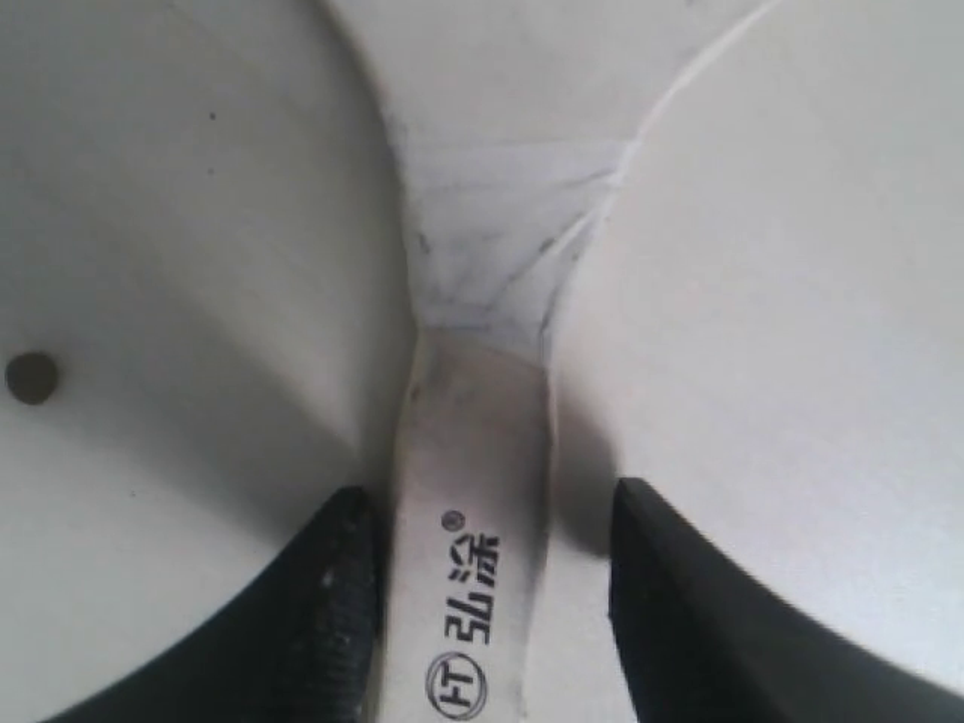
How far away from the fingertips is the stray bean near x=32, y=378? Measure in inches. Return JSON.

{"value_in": 2.9}

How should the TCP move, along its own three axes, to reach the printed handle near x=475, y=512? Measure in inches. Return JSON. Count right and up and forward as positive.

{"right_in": -0.1, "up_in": 0.3, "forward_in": -0.2}

